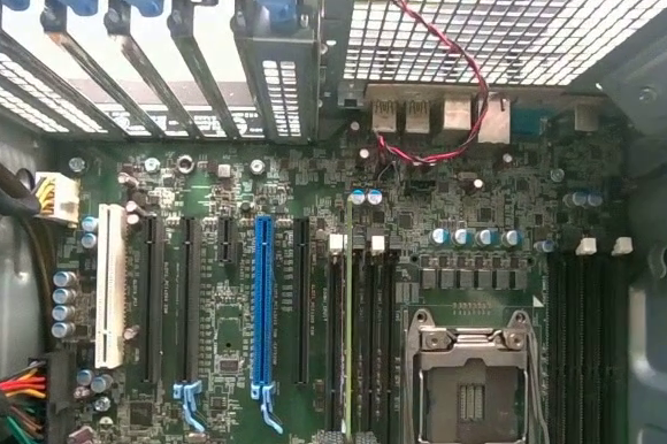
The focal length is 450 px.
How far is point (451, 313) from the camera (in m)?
0.253
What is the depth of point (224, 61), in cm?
16.4
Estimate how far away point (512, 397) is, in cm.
25.1
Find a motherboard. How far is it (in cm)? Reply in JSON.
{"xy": [266, 299], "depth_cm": 24.3}
